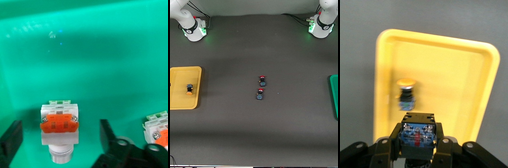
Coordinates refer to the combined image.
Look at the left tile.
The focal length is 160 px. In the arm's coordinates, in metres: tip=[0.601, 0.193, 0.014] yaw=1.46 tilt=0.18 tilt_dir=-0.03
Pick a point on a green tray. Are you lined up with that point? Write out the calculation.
Green tray: pixel (62, 47)
Going straight down, the gripper lands at: (61, 132)
Error right in the image: about 0.003 m
Error up in the image: about 0.087 m
Image right, in the arm's axes = (cos(yaw), sin(yaw)) = (cos(1.46), sin(1.46)) = (0.111, 0.994)
Image up, in the arm's axes = (-sin(yaw), cos(yaw)) = (-0.994, 0.111)
Move = error right * image right + error up * image up = 0.003 * (0.111, 0.994) + 0.087 * (-0.994, 0.111) = (-0.086, 0.013) m
New position = tip + move = (0.601, 0.193) + (-0.086, 0.013) = (0.515, 0.206) m
Distance to move = sqrt((-0.086)^2 + 0.013^2) = 0.087 m
Lined up (within 0.02 m)? 0.087 >= 0.02, so no
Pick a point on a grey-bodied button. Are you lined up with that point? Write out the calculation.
Grey-bodied button: pixel (59, 130)
Going straight down, the gripper lands at: (61, 132)
Error right in the image: about 0.000 m
Error up in the image: about 0.011 m
Image right, in the arm's axes = (cos(yaw), sin(yaw)) = (cos(1.46), sin(1.46)) = (0.111, 0.994)
Image up, in the arm's axes = (-sin(yaw), cos(yaw)) = (-0.994, 0.111)
Move = error right * image right + error up * image up = 0.000 * (0.111, 0.994) + 0.011 * (-0.994, 0.111) = (-0.011, 0.001) m
New position = tip + move = (0.601, 0.193) + (-0.011, 0.001) = (0.590, 0.194) m
Distance to move = sqrt((-0.011)^2 + 0.001^2) = 0.011 m
Lined up (within 0.02 m)? 0.011 < 0.02, so yes
